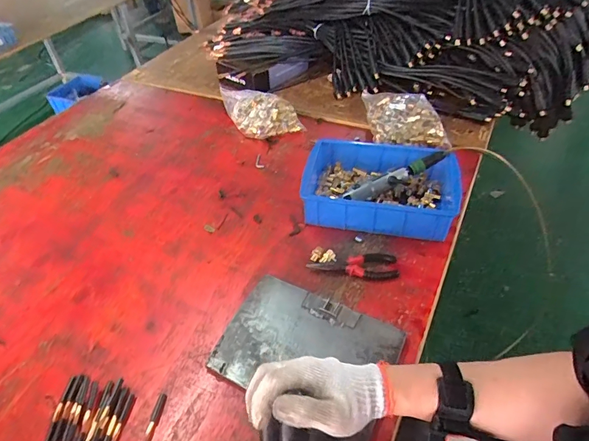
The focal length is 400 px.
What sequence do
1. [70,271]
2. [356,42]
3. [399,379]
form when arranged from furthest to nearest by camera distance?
[356,42] > [70,271] > [399,379]

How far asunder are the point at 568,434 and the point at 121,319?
630 mm

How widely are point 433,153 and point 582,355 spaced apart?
1.688 feet

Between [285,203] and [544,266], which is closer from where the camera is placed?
[285,203]

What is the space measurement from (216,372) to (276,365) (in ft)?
0.62

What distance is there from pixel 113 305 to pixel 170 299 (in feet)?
0.34

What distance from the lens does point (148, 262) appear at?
78.1 cm

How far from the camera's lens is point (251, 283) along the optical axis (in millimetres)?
723

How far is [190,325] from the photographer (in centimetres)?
66.3

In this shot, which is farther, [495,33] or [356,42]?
[356,42]

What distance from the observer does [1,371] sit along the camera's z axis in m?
0.62

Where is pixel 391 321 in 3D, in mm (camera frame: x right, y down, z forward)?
(160, 168, 666)

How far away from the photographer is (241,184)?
0.93m

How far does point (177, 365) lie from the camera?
613 millimetres

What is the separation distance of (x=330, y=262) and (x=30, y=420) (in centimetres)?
53.3

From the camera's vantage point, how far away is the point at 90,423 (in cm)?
54.3

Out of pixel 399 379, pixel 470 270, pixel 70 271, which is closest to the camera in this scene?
pixel 399 379

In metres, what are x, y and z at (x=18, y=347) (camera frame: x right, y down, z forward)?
(-0.467, 0.215, 0.650)

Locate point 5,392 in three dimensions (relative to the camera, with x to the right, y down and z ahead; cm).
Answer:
(-44.9, 26.7, 59.6)

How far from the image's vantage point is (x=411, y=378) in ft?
1.49

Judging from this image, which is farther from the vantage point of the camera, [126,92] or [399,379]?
[126,92]

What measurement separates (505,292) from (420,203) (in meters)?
1.03

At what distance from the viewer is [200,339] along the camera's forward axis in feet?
2.12
